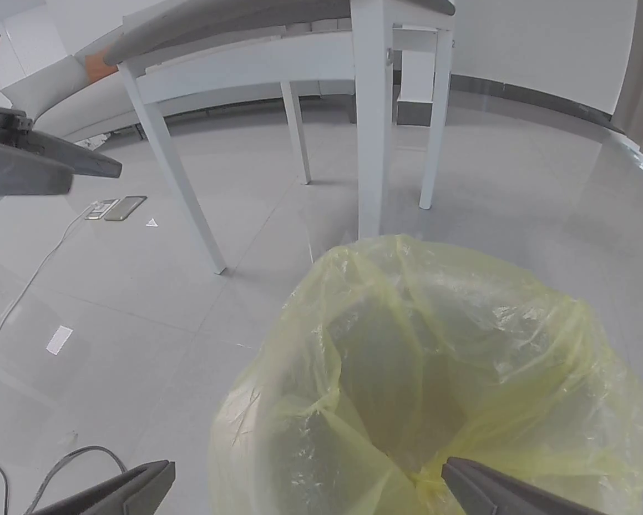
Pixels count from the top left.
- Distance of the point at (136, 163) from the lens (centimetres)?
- 123.7 cm, roughly.
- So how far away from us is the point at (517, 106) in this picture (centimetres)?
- Around 141.2 cm.
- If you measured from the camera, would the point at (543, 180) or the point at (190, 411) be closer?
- The closer one is the point at (190, 411).
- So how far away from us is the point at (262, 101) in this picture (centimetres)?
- 151.7 cm from the camera.
